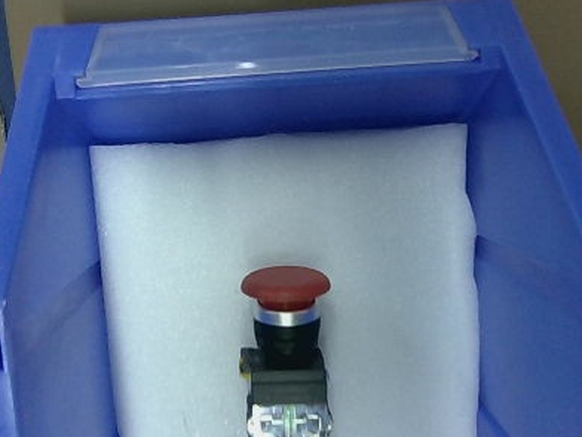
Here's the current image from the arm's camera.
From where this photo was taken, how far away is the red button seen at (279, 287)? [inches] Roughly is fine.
11 inches
